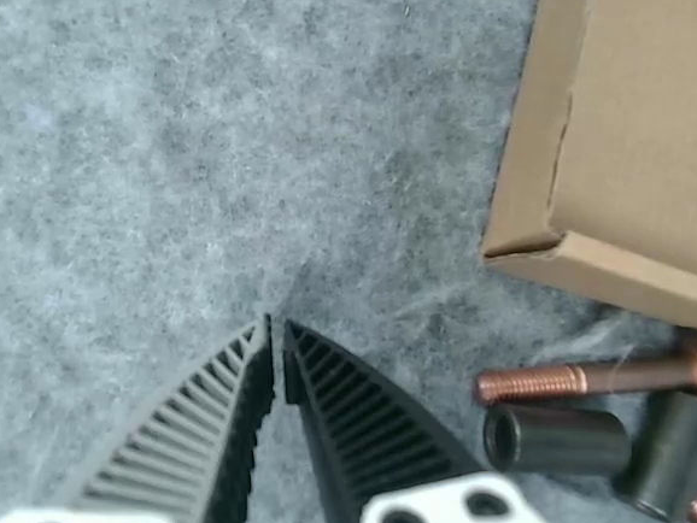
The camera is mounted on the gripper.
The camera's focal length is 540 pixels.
> Check whether the distance from the camera to pixel x=99, y=436 exceeds 300 millimetres. Reply YES or NO.
NO
> What's the distance from my viewpoint to pixel x=446, y=204? Roughly is fine. Answer in a sentence.
The camera sees pixel x=446, y=204 at a depth of 162 millimetres.
> Pixel x=507, y=459 vs pixel x=182, y=511: is the first one farther from the camera? Reply YES or NO.
YES
